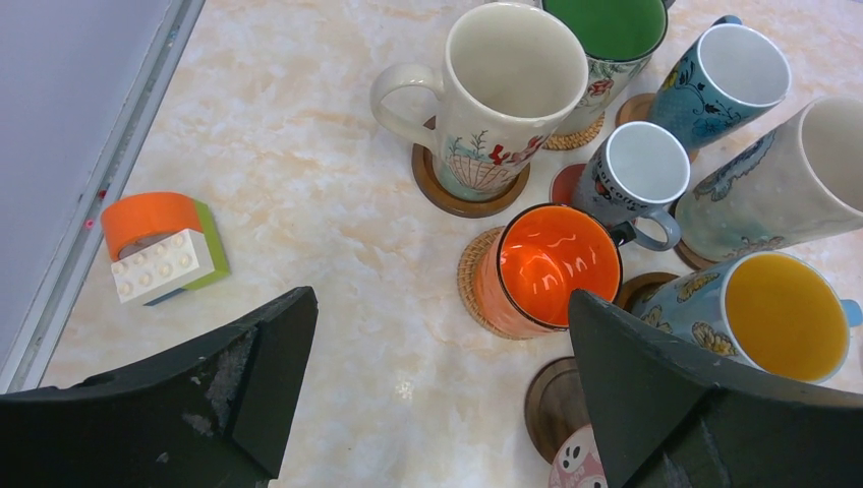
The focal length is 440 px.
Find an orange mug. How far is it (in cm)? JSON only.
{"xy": [553, 256], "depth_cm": 36.6}
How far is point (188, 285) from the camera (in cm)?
33.1
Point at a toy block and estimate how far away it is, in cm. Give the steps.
Pixel: (154, 271)
Edge pixels: (116, 290), (207, 247)
Apparent size = √((207 - 116)² + (290 - 247)²) = 101 px
True size ≈ 6.8 cm
Depth = focal length × true size / apparent size = 440 × 6.8 / 101 = 29.6 cm
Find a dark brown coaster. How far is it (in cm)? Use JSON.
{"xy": [556, 407], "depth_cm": 34.8}
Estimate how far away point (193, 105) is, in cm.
39.4
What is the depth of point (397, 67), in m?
0.277
